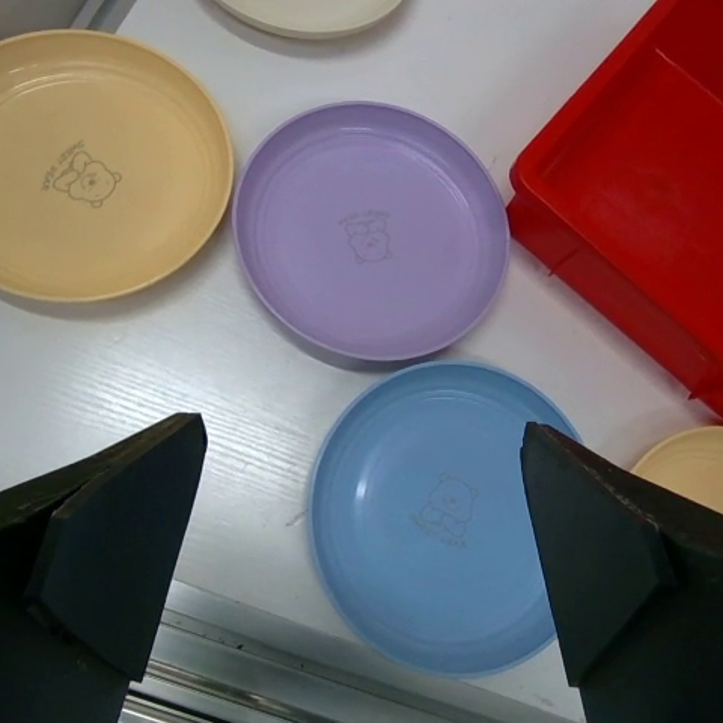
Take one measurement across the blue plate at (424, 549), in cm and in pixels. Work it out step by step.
Physical size ≈ 19.5 cm
Opposite edges: (420, 669), (455, 364)
Size in pixels = √((455 − 420)² + (669 − 364)²) = 307 px
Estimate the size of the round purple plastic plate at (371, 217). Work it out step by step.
Physical size ≈ 19.9 cm
Opposite edges: (273, 133), (468, 329)
Size in pixels = √((468 − 273)² + (329 − 133)²) = 276 px
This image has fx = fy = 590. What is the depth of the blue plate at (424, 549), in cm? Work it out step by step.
Distance = focal length × physical size ÷ size in pixels = 590 × 19.5 ÷ 307 = 37.5 cm
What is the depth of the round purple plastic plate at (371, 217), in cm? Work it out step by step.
Distance = focal length × physical size ÷ size in pixels = 590 × 19.9 ÷ 276 = 42.5 cm
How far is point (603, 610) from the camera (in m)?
0.095
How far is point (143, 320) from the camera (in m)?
0.394
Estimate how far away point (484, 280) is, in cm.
44.7
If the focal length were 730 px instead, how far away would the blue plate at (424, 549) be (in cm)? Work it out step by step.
Distance = focal length × physical size ÷ size in pixels = 730 × 19.5 ÷ 307 = 46.4 cm
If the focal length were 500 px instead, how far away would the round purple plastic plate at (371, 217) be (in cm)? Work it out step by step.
Distance = focal length × physical size ÷ size in pixels = 500 × 19.9 ÷ 276 = 36.1 cm
